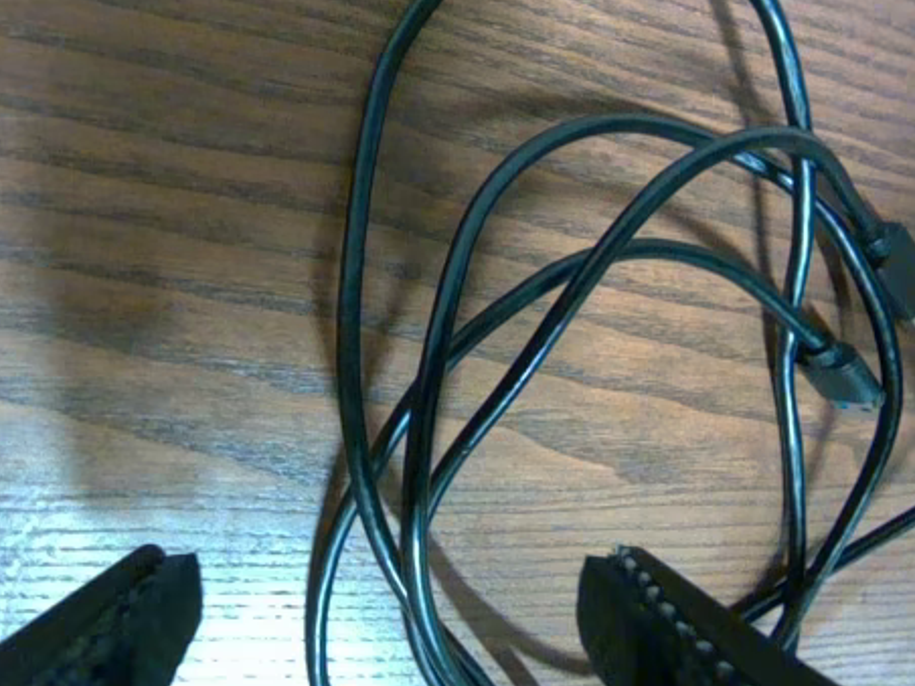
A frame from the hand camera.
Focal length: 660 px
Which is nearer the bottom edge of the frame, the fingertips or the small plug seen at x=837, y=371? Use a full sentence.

The fingertips are closer to the bottom edge than the small plug seen at x=837, y=371.

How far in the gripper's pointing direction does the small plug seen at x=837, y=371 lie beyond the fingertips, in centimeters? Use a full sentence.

The forward offset of the small plug seen at x=837, y=371 from the gripper's fingertips along the gripper's pointing direction is 8.2 centimeters.

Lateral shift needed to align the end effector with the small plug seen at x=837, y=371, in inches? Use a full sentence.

The off-center distance of the small plug seen at x=837, y=371 from the gripper centerline is 4.6 inches right.

